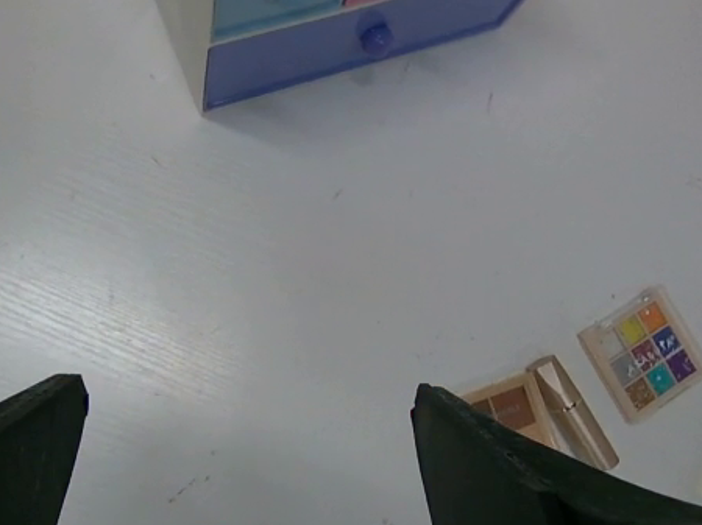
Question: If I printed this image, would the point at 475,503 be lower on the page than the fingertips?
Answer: Yes.

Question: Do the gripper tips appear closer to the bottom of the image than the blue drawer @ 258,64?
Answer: Yes.

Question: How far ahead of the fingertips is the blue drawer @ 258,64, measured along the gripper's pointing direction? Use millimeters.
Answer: Around 257 millimeters forward.

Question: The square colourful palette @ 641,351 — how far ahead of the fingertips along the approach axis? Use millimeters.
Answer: Still 172 millimeters.

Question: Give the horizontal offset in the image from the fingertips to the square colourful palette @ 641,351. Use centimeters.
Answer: Approximately 26.0 centimeters right.

